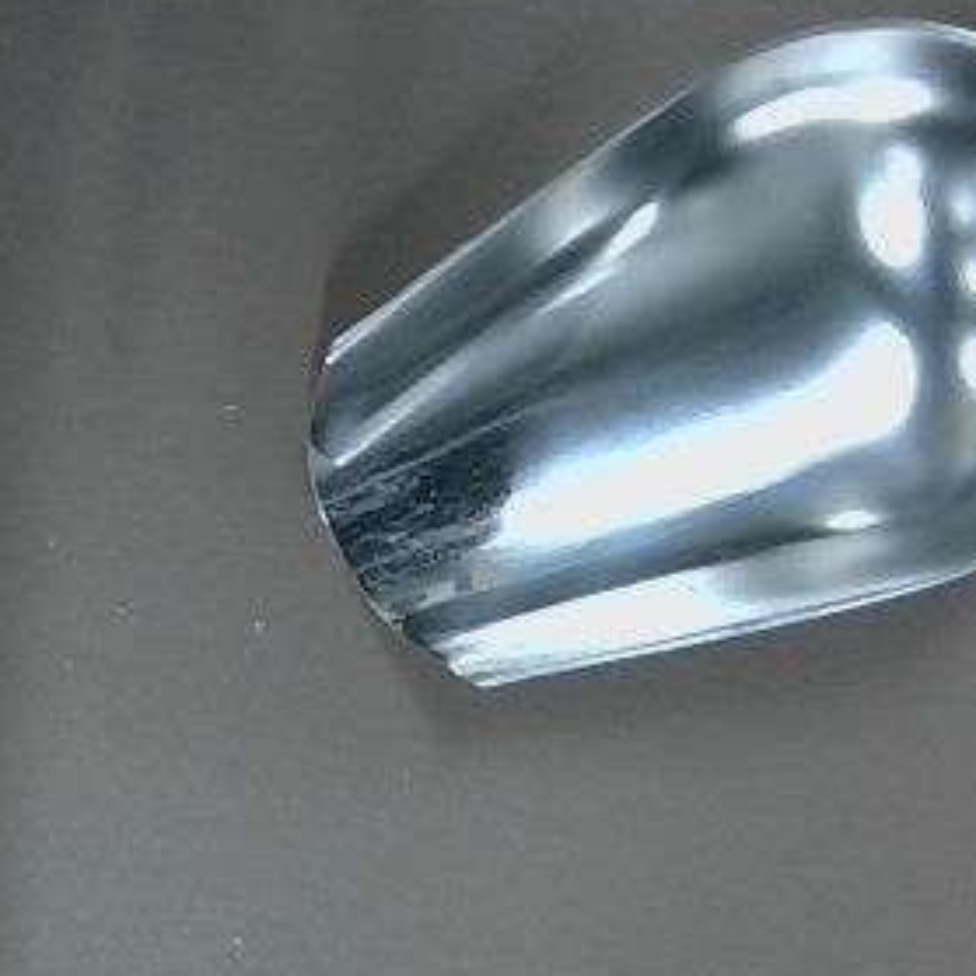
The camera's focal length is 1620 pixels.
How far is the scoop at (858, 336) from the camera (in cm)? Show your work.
Physical size ≈ 9.8 cm
Edges: (777, 43), (929, 589)
Apparent size = √((929 − 777)² + (589 − 43)²) = 567 px
Depth = focal length × physical size / apparent size = 1620 × 9.8 / 567 = 28.0 cm
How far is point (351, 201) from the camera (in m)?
0.311
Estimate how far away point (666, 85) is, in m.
0.311
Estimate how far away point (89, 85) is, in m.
0.308
